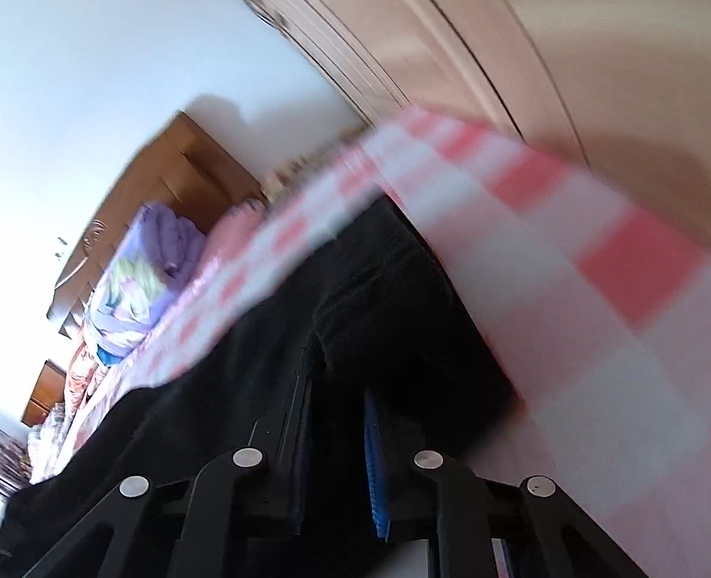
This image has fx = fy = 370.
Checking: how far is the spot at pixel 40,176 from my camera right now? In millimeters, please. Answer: Roughly 1499 mm from the viewpoint.
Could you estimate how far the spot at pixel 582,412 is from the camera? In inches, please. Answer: Roughly 4.5 in.
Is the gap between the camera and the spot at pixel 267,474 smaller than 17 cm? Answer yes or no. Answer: yes
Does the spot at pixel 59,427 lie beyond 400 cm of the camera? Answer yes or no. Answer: no
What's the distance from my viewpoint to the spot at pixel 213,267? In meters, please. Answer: Its depth is about 1.204 m.
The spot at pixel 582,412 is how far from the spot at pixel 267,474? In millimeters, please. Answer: ~113 mm
